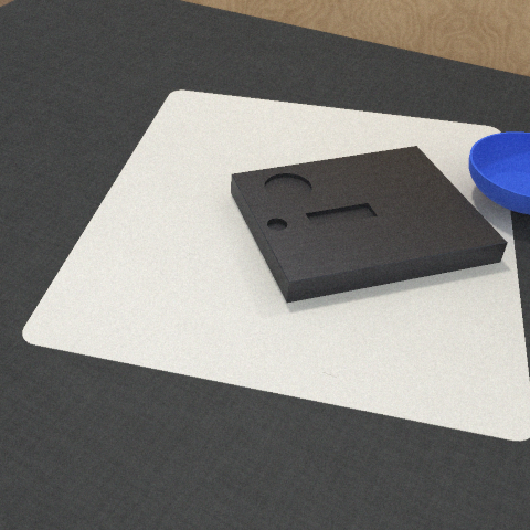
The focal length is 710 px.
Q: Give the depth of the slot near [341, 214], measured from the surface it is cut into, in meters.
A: about 0.003 m
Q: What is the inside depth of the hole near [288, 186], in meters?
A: about 0.003 m
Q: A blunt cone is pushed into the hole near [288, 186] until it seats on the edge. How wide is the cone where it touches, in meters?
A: about 0.032 m
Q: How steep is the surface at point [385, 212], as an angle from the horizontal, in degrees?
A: about 0°
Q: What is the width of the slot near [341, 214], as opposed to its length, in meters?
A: about 0.014 m
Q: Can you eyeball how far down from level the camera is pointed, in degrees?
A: about 41°
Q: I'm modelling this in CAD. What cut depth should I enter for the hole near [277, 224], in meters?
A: about 0.004 m
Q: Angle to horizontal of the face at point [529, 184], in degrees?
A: about 0°
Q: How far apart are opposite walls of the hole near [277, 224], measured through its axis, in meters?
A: about 0.013 m
